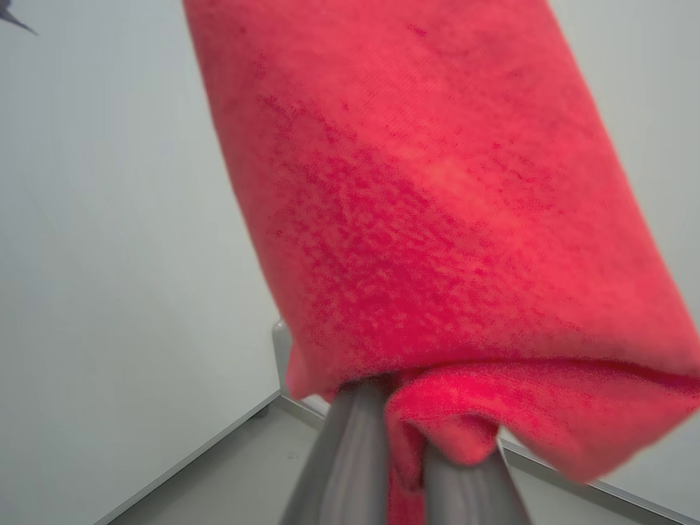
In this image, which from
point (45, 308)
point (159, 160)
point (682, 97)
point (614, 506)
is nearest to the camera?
point (682, 97)

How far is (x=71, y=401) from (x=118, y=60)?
440 mm

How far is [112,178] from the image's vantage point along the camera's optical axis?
47.9 centimetres

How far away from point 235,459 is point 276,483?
0.362 feet

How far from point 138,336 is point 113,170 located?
237 mm

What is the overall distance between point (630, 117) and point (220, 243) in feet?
2.041

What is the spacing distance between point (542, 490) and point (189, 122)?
0.874 meters

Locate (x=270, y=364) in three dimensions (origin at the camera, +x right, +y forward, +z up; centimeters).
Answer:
(-16.6, 78.0, -21.8)

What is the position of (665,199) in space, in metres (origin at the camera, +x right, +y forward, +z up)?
(0.401, 0.403, 0.081)

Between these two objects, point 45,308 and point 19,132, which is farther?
point 45,308

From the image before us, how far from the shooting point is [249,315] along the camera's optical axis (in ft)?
2.321

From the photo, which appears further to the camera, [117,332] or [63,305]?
[117,332]

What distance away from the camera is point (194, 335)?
624 mm

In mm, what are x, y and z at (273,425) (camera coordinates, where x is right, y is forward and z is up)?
(-168, 822, -366)

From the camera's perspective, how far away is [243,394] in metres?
0.742

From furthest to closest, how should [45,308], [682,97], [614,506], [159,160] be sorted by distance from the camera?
1. [614,506]
2. [159,160]
3. [45,308]
4. [682,97]

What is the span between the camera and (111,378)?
21.14 inches

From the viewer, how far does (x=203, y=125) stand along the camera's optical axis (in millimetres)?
551

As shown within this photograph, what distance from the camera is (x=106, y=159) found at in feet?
1.542

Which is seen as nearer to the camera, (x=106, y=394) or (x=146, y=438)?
(x=106, y=394)

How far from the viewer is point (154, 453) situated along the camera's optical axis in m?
0.616

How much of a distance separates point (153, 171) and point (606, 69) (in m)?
0.606

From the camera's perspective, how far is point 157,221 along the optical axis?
534mm
